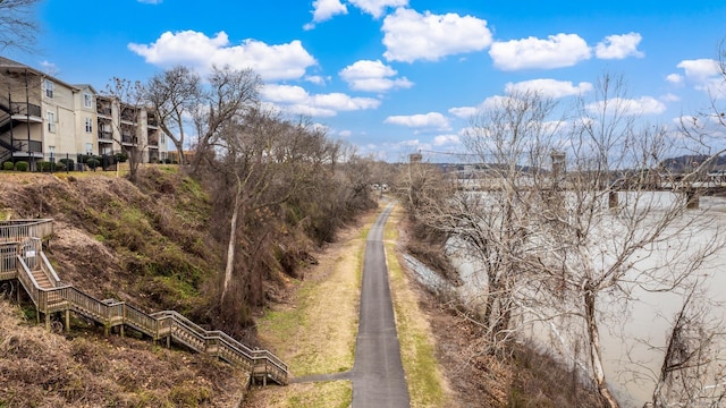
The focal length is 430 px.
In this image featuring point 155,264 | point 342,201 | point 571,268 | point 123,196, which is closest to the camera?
point 571,268

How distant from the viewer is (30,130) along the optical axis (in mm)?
34969

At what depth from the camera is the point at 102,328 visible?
14.2m

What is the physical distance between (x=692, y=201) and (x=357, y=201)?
62.2 m

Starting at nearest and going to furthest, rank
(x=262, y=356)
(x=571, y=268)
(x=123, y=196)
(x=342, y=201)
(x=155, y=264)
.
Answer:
(x=571, y=268) → (x=262, y=356) → (x=155, y=264) → (x=123, y=196) → (x=342, y=201)

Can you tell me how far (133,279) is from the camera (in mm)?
19000

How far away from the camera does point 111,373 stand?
12.2 metres

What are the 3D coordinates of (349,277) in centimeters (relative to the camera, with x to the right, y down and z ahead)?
(-100, 559, 3309)

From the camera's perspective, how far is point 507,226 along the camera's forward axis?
1689 centimetres

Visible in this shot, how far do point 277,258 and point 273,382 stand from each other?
17343 millimetres

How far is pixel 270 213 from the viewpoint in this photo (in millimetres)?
39312

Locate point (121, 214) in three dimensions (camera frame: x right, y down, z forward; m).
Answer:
(-13.10, 0.59, 23.53)

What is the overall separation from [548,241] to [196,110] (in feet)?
128

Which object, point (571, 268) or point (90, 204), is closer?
point (571, 268)

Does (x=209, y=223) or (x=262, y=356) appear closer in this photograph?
(x=262, y=356)

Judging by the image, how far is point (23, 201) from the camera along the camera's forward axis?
19797 millimetres

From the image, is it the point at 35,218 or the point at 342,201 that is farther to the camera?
the point at 342,201

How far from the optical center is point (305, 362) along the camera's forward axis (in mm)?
19078

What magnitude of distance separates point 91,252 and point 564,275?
18.3 metres

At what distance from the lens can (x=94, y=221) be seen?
70.2ft

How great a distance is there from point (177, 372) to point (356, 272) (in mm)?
21268

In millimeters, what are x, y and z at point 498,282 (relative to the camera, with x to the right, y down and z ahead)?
(5306, 3086, 16953)

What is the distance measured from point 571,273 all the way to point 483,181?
10.6 m
